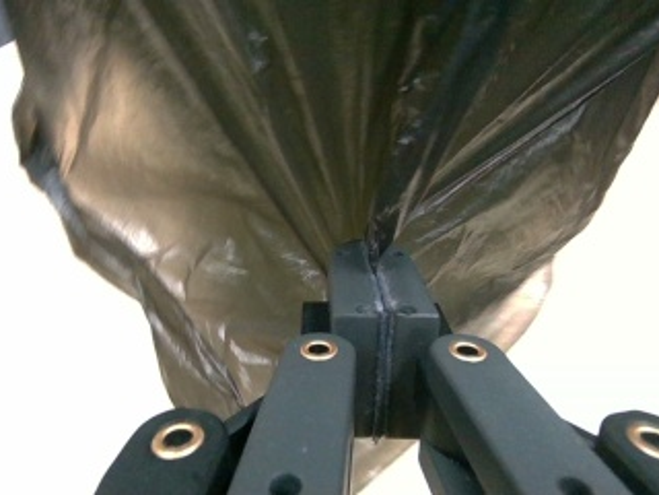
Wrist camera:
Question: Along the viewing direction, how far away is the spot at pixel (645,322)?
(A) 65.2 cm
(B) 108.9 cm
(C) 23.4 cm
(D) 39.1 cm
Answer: (C) 23.4 cm

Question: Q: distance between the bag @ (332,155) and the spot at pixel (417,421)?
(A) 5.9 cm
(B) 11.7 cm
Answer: (A) 5.9 cm

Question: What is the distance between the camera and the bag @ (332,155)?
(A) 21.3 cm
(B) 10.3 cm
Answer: (B) 10.3 cm

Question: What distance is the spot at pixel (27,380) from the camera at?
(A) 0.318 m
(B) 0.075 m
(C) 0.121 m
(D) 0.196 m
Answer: (D) 0.196 m

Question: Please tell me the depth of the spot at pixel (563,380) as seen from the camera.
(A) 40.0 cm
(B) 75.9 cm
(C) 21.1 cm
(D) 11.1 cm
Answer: (C) 21.1 cm

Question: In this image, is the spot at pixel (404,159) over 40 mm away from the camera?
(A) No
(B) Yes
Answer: (B) Yes

